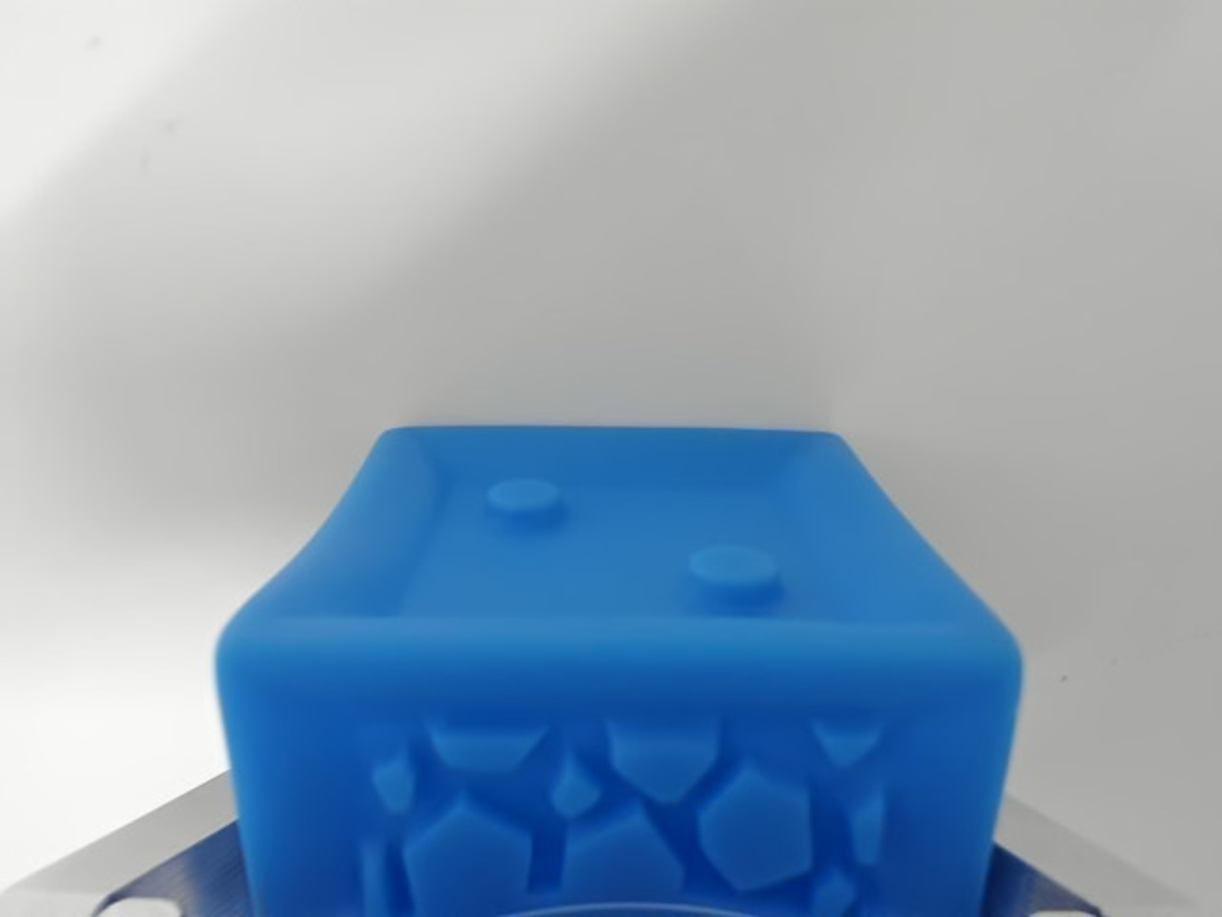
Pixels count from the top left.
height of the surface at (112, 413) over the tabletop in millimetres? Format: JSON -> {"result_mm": 0}
